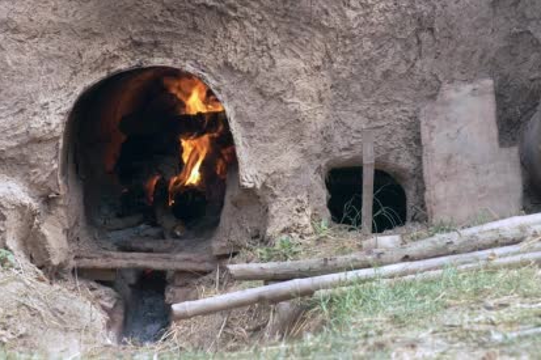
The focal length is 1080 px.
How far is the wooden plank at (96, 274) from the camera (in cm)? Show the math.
Edges: (76, 273), (115, 275)
Real size ≈ 31.5 cm
Size in pixels = √((115 - 76)² + (275 - 273)²) = 39 px
Distance from the camera = focal length × real size / size in pixels = 1080 × 31.5 / 39 = 872.3 cm
